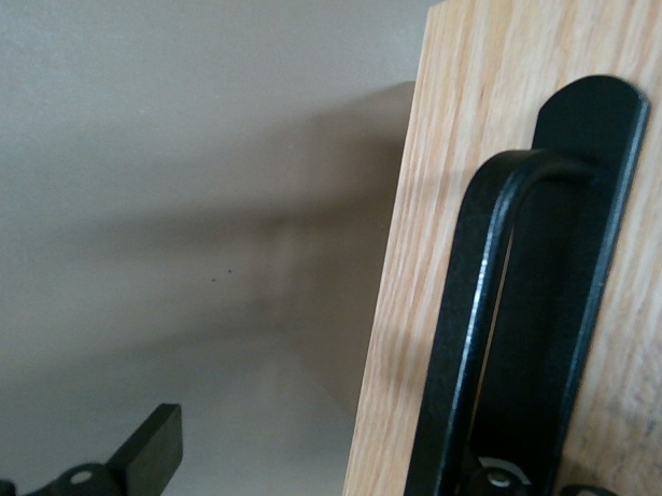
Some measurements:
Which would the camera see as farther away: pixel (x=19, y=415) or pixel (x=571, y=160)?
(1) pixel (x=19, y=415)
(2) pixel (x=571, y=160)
1
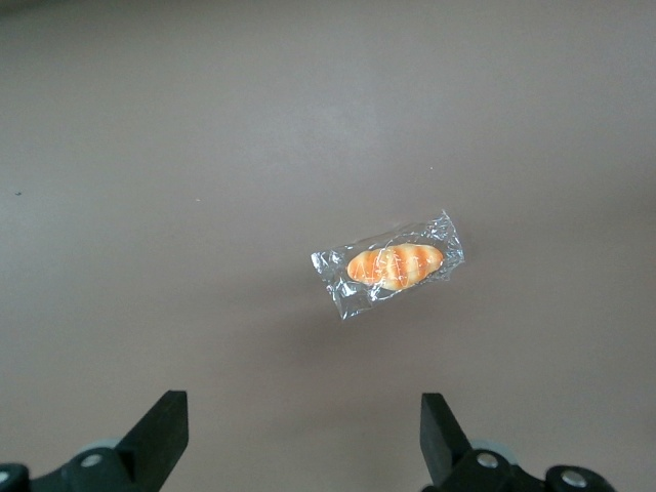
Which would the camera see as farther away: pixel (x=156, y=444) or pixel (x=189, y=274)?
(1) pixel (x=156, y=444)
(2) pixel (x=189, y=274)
2
